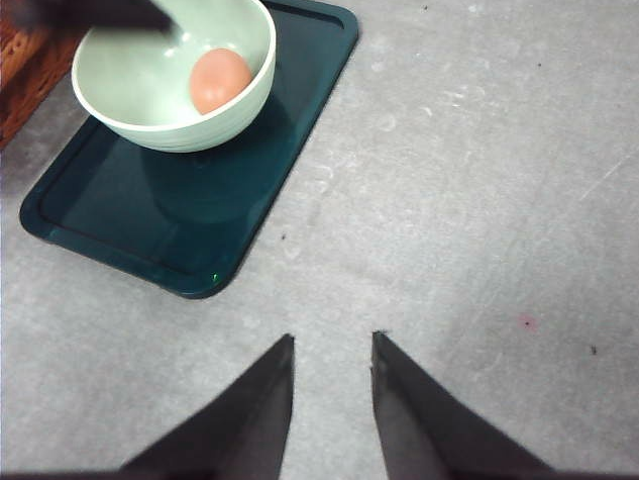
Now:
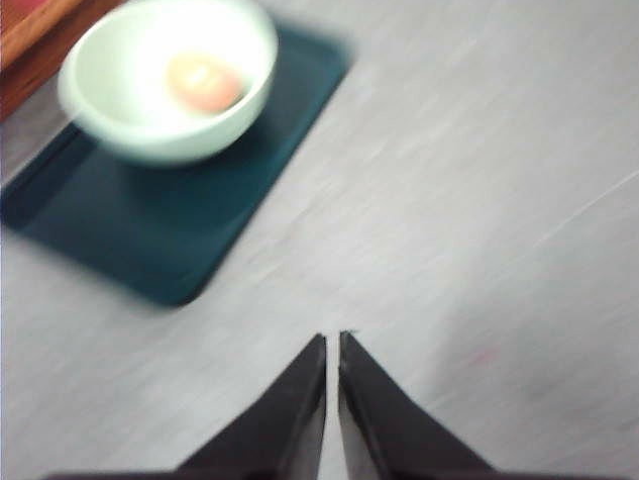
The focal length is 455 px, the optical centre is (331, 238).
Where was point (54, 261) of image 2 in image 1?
[85, 261]
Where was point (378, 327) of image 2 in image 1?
[410, 303]
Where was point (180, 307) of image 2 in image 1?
[211, 297]
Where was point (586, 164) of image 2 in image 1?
[623, 113]
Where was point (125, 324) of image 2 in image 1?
[159, 318]
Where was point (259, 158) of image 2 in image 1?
[276, 140]
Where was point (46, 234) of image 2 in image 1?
[75, 236]
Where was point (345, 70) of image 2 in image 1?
[355, 42]
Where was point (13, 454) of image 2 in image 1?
[63, 451]
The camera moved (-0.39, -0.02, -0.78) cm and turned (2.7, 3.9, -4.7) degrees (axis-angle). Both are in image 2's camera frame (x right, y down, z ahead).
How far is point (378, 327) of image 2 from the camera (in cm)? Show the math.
In image 1: (410, 303)
Lens distortion: small
Without the rotation = (410, 303) rotated by (-2.7, -3.9, 4.7) degrees = (373, 329)
Shift in x = 373 − 378 = -5 px, too small to triangulate
Depth by eye ≈ 28.4 cm
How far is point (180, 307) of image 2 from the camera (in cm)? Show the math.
In image 1: (211, 297)
Lens distortion: small
Without the rotation = (211, 297) rotated by (-2.7, -3.9, 4.7) degrees = (171, 309)
Shift in x = 171 − 180 = -9 px, too small to triangulate
Depth by eye ≈ 28.5 cm
